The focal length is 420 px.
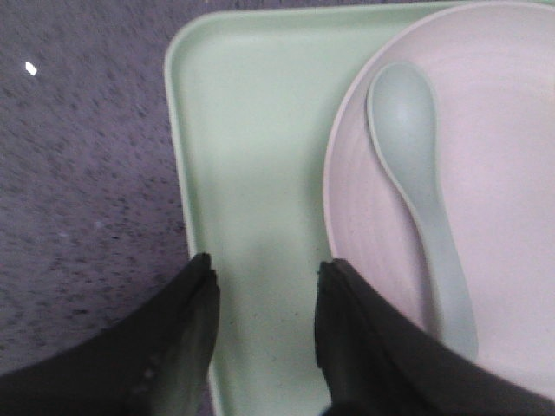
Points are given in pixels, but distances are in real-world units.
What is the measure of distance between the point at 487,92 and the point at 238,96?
14.0cm

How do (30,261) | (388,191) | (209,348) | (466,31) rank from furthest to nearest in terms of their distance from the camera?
(466,31), (388,191), (30,261), (209,348)

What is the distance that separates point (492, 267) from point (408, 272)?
43 mm

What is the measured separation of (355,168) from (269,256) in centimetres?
6.2

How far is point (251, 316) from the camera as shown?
191 mm

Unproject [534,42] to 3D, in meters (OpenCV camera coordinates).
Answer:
(0.152, -0.087, 0.254)

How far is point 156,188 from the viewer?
204mm

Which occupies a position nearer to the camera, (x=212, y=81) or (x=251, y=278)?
(x=251, y=278)

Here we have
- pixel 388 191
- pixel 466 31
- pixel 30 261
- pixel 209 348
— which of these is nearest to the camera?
pixel 209 348

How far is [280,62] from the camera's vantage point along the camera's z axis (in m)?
0.229

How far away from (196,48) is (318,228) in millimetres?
112

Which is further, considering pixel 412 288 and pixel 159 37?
pixel 159 37

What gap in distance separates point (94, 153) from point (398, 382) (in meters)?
0.180

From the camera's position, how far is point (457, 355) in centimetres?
7.5

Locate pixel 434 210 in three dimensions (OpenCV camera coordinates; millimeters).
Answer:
(76, 10, 208)

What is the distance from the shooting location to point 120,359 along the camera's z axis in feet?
0.226

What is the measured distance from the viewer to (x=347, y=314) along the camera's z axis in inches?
3.81

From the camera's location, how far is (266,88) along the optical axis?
0.736 ft

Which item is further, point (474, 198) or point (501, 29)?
point (501, 29)

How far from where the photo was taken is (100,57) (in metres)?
0.220

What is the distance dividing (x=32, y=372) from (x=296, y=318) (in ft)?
0.459

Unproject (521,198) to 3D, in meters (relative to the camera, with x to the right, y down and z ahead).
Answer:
(0.127, 0.005, 0.223)

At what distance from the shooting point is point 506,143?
23.2 centimetres
